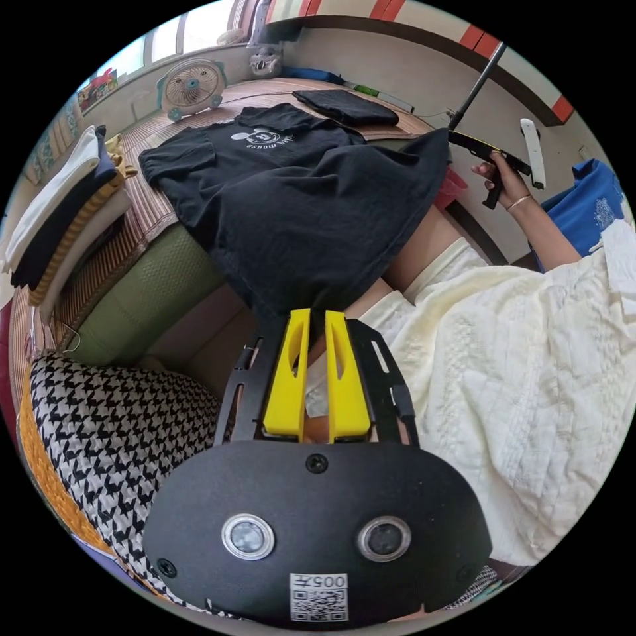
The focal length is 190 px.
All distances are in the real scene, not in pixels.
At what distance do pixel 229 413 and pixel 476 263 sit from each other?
415mm

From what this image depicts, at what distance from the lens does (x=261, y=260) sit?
0.23 metres

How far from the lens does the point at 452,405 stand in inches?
5.94

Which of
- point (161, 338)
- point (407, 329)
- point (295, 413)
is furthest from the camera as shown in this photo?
point (161, 338)

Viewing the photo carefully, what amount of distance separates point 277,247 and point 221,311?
1.528 feet

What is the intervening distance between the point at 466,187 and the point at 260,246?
1.67 m

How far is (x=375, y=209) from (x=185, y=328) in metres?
0.59

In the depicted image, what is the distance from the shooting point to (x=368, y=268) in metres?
0.22

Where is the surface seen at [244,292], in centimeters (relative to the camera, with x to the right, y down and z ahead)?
(-10.8, -4.2, 24.3)

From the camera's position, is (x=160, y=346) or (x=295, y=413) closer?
(x=295, y=413)

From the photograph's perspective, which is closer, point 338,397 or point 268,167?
point 338,397

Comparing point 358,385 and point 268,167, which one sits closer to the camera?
point 358,385

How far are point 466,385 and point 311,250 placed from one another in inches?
9.29

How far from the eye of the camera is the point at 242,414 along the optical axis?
6.3 centimetres

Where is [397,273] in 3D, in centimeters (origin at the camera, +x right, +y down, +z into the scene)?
(13.9, -9.0, 31.8)

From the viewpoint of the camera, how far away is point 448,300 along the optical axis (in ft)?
0.67

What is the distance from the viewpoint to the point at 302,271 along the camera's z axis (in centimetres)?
22.5

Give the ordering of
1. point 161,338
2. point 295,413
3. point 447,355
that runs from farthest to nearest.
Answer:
point 161,338
point 447,355
point 295,413

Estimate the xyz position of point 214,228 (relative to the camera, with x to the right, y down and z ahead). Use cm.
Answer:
(-17.6, -15.3, 25.2)

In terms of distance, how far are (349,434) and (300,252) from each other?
0.21m

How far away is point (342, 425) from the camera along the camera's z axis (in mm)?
63

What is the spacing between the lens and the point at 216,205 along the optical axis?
0.23 metres

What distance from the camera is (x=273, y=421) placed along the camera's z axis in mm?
63
